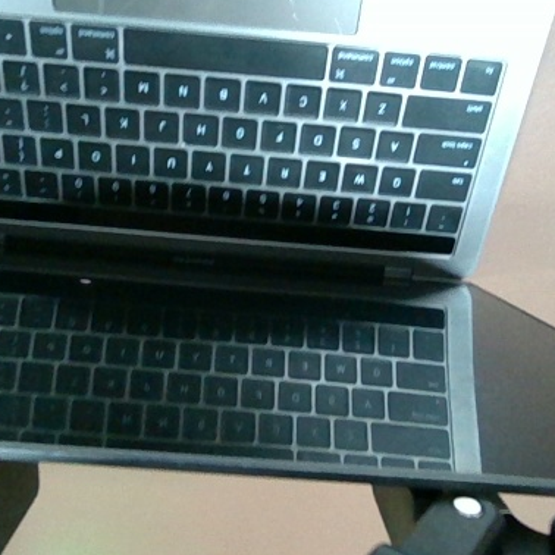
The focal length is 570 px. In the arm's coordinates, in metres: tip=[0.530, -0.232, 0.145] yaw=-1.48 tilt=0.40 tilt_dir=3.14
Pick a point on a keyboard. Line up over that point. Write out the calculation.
Keyboard: at (59, 122)
Where the gripper would land: (206, 425)
Gap right in the image ~ -0.081 m
Gap up in the image ~ 0.044 m
Image right, in the arm's axes = (cos(yaw), sin(yaw)) = (cos(-1.48), sin(-1.48)) = (0.091, -0.996)
Image up, in the arm's axes = (-sin(yaw), cos(yaw)) = (0.996, 0.091)
Move = gap right * image right + gap up * image up = -0.081 * (0.091, -0.996) + 0.044 * (0.996, 0.091) = (0.036, 0.085) m
Goal = tip + move = (0.530, -0.232) + (0.036, 0.085) = (0.566, -0.147) m
Length of the move = sqrt(0.036**2 + 0.085**2) = 0.092 m
Lined up already (within 0.02 m)? 0.092 >= 0.02, so no
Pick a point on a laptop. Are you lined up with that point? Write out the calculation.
Laptop: at (232, 78)
Where the gripper would land: (206, 425)
Gap right in the image ~ 0.003 m
Gap up in the image ~ 0.063 m
Image right, in the arm's axes = (cos(yaw), sin(yaw)) = (cos(-1.48), sin(-1.48)) = (0.091, -0.996)
Image up, in the arm's axes = (-sin(yaw), cos(yaw)) = (0.996, 0.091)
Move = gap right * image right + gap up * image up = 0.003 * (0.091, -0.996) + 0.063 * (0.996, 0.091) = (0.063, 0.003) m
Goal = tip + move = (0.530, -0.232) + (0.063, 0.003) = (0.593, -0.229) m
Length of the move = sqrt(0.063**2 + 0.003**2) = 0.063 m
Lined up (within 0.02 m)? 0.063 >= 0.02, so no
